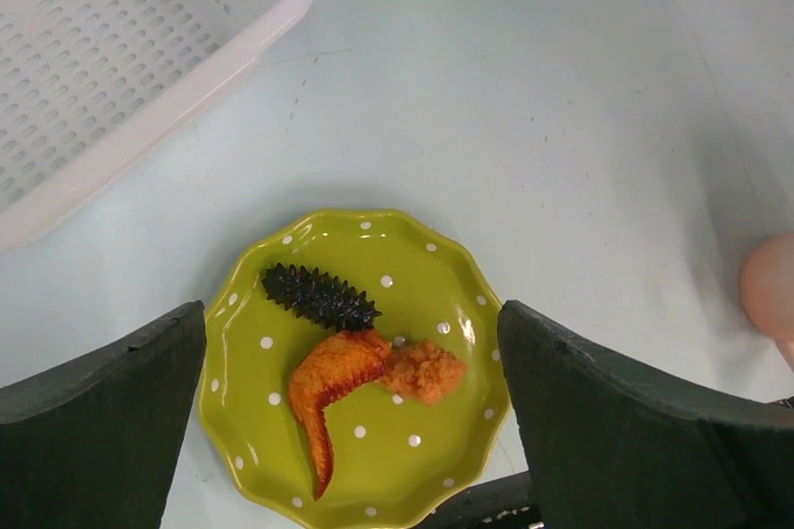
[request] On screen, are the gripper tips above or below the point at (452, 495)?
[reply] Above.
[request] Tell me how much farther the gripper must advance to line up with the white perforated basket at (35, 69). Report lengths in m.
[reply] 0.220
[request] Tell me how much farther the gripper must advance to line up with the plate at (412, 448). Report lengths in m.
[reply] 0.026
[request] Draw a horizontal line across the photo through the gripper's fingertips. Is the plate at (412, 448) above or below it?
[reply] Below.
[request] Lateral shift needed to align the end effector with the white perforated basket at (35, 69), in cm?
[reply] 20.9 to the left
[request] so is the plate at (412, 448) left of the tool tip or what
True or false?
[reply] False.
